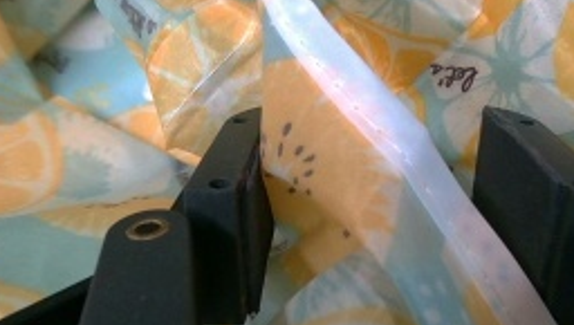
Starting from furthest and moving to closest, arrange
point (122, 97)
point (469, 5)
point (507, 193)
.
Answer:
point (122, 97) > point (469, 5) > point (507, 193)

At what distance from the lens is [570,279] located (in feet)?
0.230

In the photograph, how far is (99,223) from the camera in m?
0.105

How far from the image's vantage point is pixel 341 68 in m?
0.072

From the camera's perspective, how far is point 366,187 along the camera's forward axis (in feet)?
0.226

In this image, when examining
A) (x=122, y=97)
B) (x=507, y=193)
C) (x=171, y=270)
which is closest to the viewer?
(x=171, y=270)

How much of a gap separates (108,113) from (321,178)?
86mm

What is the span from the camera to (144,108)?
13.7cm

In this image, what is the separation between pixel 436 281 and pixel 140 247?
0.128ft

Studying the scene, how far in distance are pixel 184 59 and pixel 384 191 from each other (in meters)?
0.056

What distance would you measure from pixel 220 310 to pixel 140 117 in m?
0.074

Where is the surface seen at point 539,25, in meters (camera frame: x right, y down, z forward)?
(0.053, -0.029, 0.095)

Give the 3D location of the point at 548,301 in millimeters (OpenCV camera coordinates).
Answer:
(40, 21, 72)

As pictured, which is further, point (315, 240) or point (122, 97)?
point (122, 97)

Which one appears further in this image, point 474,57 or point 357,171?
point 474,57

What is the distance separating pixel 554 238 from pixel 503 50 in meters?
0.044

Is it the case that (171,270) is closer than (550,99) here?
Yes

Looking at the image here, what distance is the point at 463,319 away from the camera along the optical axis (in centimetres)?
6.4

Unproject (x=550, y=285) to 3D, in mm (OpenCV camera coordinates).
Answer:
(40, 19, 71)

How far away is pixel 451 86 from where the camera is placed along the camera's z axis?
0.100 meters

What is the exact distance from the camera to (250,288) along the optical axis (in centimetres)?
7.6

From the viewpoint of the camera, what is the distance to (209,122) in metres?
0.101
